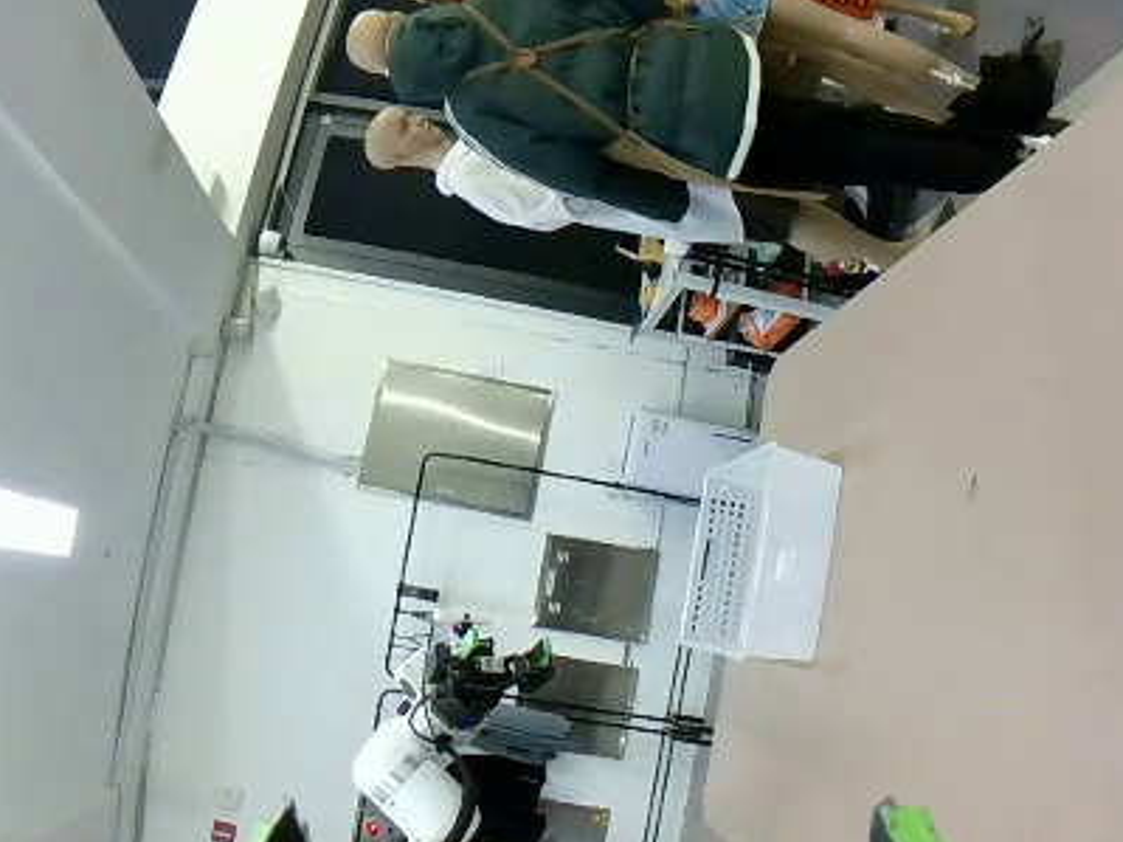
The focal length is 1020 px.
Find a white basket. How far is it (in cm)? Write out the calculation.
Location: (758, 573)
Endpoints: (746, 653), (778, 445)
Apparent size = √((778 - 746)² + (653 - 445)²) = 210 px
Physical size ≈ 19.7 cm
Distance from the camera = focal length · physical size / apparent size = 1020 · 19.7 / 210 = 95.7 cm
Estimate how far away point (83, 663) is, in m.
3.301
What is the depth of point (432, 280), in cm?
438.5
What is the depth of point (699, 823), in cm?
412.5
